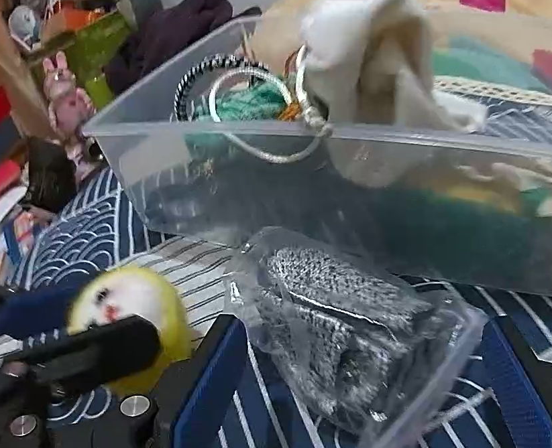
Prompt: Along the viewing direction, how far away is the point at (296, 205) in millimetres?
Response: About 162 mm.

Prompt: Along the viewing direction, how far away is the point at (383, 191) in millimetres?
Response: About 137 mm.

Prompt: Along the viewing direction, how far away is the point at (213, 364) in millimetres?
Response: About 94 mm.

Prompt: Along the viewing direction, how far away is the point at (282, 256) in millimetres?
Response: About 140 mm.

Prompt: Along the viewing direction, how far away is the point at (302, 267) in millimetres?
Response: About 135 mm.

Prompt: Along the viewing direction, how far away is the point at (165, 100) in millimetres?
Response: About 234 mm.

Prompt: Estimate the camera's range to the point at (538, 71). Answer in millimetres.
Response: About 228 mm.

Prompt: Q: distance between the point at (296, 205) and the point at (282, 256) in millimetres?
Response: About 29 mm.

